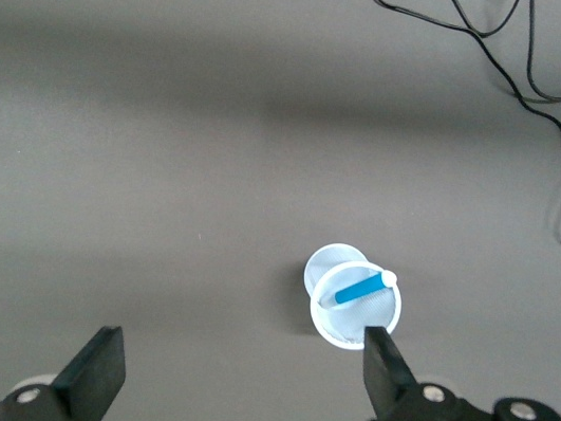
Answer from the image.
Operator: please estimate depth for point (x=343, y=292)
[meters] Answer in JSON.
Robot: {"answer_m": 0.455}
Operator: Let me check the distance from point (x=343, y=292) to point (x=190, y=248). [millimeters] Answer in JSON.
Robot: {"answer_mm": 188}
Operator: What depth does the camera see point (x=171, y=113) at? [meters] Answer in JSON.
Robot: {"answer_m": 0.481}
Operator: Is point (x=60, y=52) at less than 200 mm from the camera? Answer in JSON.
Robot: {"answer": false}
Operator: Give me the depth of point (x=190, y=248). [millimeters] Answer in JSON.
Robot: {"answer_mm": 496}
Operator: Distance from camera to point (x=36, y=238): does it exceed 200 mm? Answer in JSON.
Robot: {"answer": true}
